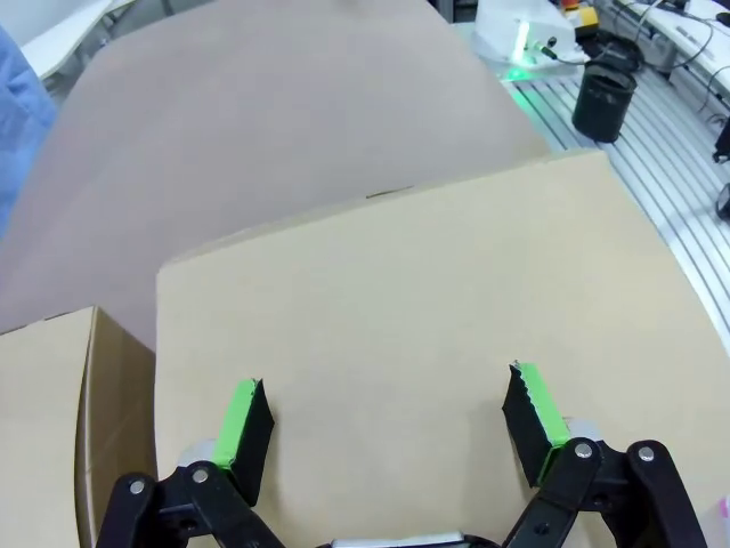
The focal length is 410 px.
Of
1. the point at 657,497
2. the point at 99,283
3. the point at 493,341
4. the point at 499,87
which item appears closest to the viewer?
the point at 657,497

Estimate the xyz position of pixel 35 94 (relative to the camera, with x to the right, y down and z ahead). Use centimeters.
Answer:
(-50.6, -28.6, 44.3)

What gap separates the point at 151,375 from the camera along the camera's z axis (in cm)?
21.6

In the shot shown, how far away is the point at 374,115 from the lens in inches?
14.63

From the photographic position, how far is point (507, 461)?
0.427 feet

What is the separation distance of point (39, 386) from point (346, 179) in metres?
0.264

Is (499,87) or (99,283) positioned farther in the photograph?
(499,87)

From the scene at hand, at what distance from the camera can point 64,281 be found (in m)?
0.303

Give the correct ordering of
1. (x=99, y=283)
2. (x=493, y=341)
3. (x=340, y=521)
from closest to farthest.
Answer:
(x=340, y=521) < (x=493, y=341) < (x=99, y=283)

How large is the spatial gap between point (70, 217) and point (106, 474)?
315mm

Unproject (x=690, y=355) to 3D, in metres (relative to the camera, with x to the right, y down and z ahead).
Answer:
(0.142, 0.033, 0.139)

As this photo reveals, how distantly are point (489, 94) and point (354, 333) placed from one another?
328mm

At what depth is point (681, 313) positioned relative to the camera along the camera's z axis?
0.150m

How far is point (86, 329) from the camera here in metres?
0.168

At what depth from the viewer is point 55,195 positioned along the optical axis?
0.370 metres

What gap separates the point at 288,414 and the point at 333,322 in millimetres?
43

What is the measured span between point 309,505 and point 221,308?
0.097 m

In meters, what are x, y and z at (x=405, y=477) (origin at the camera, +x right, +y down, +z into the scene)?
(0.014, 0.069, 0.133)

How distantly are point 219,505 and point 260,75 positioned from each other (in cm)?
46.8

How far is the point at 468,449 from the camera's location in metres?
0.136

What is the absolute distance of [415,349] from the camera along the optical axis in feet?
0.528

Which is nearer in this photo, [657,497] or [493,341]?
[657,497]
